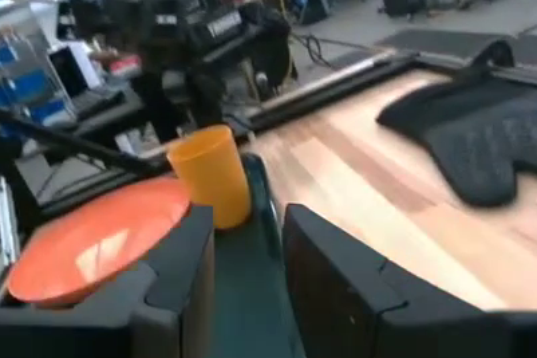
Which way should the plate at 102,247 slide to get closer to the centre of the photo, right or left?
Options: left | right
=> right
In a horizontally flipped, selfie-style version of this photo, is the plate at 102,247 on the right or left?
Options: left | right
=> right
